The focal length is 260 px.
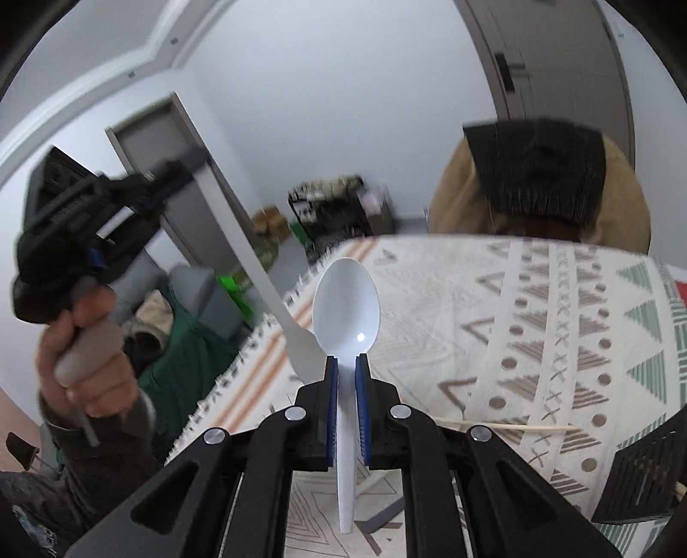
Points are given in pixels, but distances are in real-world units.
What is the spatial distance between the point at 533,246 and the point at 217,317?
1.64m

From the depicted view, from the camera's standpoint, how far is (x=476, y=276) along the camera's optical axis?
1.152ft

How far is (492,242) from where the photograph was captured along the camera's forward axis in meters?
0.39

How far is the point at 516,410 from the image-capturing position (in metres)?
0.20

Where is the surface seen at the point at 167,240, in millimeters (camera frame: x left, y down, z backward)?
(1598, -495, -1973)

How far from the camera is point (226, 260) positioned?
2.53m

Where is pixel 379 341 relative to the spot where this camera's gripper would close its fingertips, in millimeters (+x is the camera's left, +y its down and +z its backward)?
(-46, 25, -212)

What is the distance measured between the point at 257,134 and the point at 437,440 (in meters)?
2.44

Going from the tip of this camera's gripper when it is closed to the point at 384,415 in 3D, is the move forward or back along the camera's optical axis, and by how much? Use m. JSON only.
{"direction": "back", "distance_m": 0.048}

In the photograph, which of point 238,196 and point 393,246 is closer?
point 393,246

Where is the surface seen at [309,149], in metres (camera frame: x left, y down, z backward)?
(0.258, -1.117, -1.797)

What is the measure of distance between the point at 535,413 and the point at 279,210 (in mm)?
2657

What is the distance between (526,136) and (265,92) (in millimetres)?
1960

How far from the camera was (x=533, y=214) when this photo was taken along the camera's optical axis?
37.5 cm

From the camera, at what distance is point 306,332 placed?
0.16m

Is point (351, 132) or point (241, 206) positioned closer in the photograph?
point (351, 132)

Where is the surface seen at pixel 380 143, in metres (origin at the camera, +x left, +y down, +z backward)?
(-0.244, -0.994, -1.517)

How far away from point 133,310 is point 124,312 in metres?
0.08

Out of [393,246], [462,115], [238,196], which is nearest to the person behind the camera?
[393,246]

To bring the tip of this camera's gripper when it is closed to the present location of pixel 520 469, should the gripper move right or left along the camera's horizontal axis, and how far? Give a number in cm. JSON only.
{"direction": "right", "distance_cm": 4.7}

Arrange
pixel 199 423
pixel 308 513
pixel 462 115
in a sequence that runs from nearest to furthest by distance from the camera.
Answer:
pixel 308 513 → pixel 199 423 → pixel 462 115

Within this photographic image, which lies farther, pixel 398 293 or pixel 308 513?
pixel 398 293

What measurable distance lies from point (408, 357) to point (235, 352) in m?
1.52

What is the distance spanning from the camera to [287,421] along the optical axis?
7.5cm

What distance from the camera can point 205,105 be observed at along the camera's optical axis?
1.82m

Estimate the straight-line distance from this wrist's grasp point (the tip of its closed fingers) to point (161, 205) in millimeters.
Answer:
165

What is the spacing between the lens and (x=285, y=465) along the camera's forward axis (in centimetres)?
5.9
